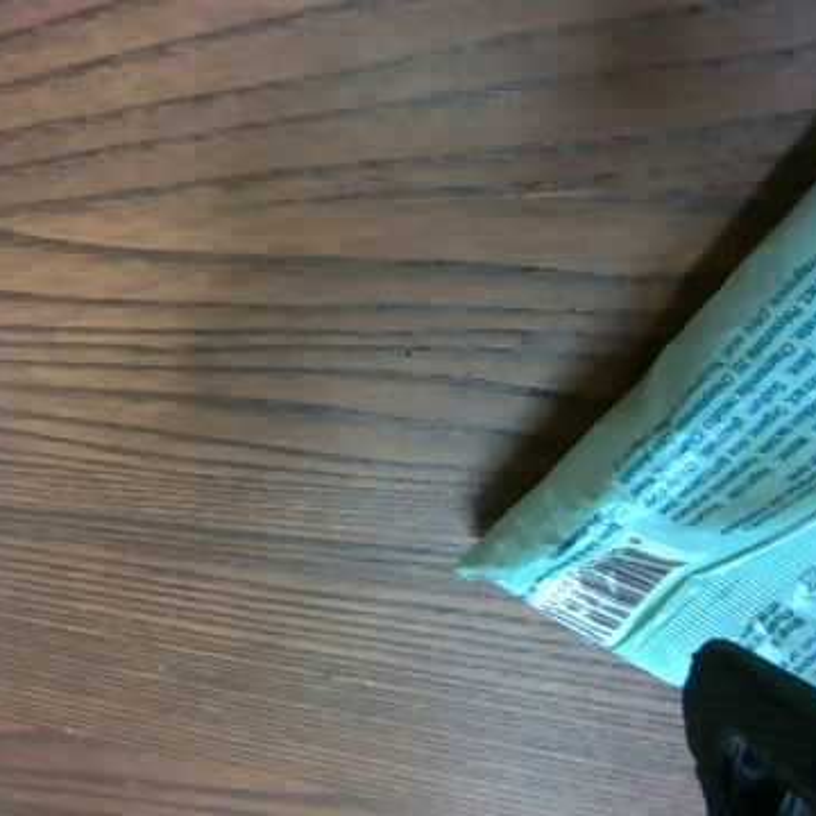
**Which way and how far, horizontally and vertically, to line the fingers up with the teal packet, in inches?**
right 2.9, up 0.3

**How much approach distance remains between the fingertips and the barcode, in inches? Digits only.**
1.5

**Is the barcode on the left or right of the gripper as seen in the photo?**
right

